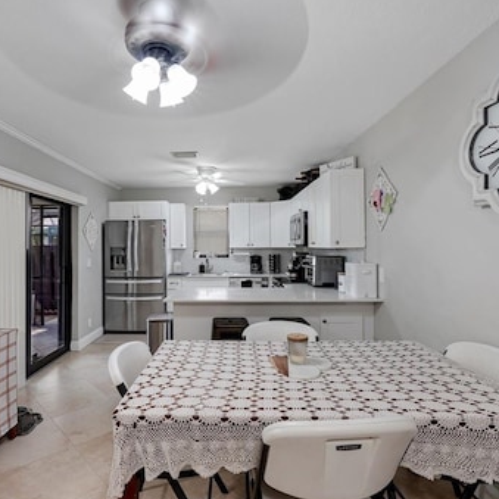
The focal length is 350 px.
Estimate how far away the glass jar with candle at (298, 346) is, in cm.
166.1
